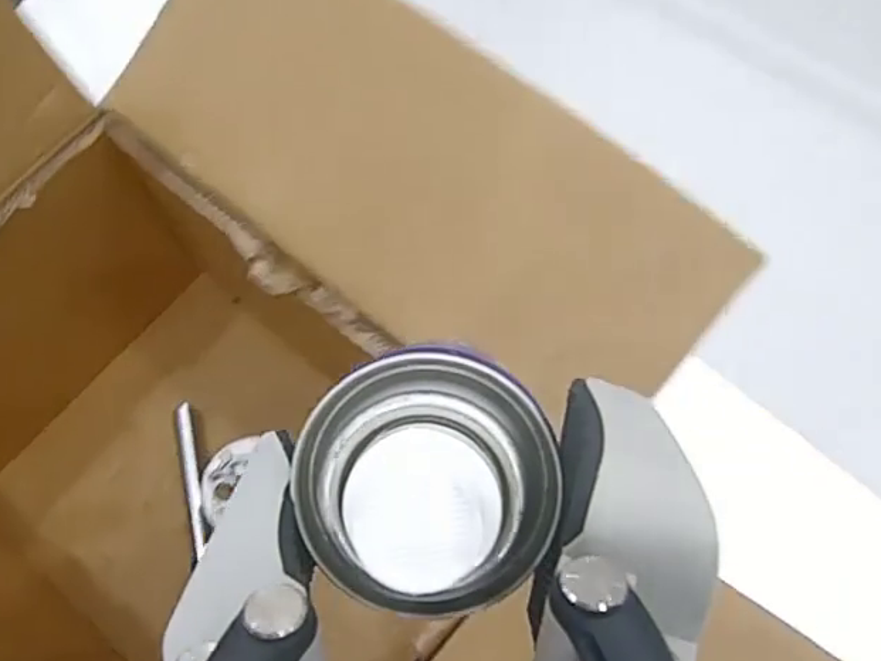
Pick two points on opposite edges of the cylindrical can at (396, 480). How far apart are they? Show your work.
True size: about 4.0 cm
Endpoints: (291, 480), (561, 480)
Size in pixels = 561 - 291 = 270 px
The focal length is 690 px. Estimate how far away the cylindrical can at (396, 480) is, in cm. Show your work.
Depth = focal length * true size / size in pixels = 690 * 4.0 / 270 = 10.2 cm
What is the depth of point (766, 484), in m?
0.451
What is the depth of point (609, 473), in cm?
9.6
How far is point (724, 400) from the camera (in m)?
0.467
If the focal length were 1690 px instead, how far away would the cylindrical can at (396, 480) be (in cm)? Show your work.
Depth = focal length * true size / size in pixels = 1690 * 4.0 / 270 = 25.0 cm
